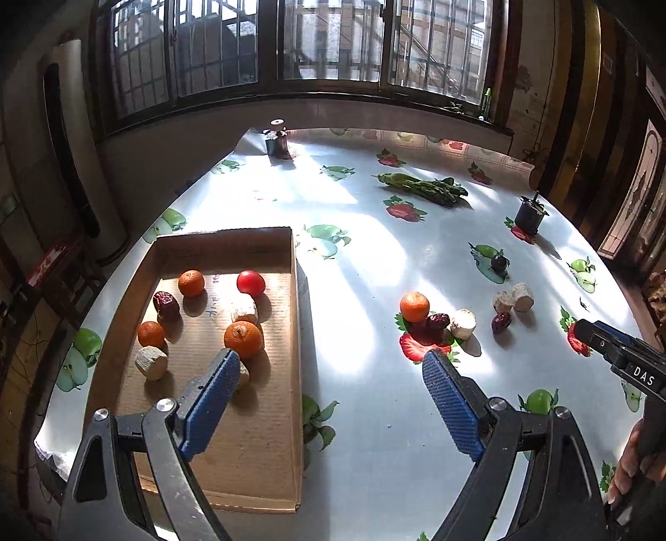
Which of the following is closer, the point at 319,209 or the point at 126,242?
the point at 319,209

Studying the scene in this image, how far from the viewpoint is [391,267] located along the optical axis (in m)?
0.323

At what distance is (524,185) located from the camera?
1.911 feet

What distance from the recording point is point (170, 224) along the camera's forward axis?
0.361m

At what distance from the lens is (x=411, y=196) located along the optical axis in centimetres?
46.8

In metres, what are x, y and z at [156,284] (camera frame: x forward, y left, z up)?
(0.285, 0.234, -0.005)

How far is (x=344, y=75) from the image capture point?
3.435 feet

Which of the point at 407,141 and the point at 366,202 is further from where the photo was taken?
the point at 407,141

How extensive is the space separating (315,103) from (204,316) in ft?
4.015

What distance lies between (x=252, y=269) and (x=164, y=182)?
5.250 ft

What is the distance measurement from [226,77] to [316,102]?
2.187 ft

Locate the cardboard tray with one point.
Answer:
[293, 333]

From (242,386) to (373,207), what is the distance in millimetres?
348

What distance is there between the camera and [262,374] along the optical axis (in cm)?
21.6

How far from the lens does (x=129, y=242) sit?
60.16 inches

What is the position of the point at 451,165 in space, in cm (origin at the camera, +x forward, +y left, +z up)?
(60.2, -33.0, 31.7)

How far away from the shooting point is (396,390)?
8.35 inches

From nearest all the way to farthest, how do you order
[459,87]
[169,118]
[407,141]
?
[407,141], [459,87], [169,118]

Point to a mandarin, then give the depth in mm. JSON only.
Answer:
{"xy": [244, 338], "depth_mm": 210}
